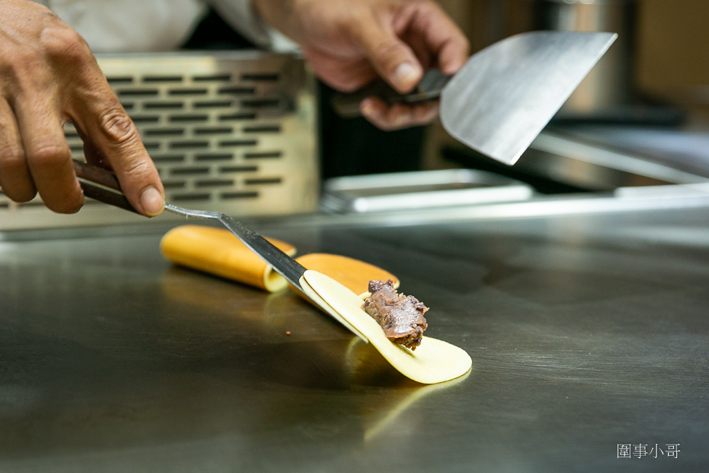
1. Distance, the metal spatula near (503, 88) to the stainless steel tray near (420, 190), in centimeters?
28.9 cm
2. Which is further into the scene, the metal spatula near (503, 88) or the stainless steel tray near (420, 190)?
the stainless steel tray
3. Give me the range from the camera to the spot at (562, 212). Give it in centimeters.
92.5 cm
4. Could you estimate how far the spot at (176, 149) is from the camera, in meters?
0.878 m
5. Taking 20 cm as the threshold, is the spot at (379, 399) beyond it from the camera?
yes
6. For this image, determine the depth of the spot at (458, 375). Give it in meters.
0.582 m
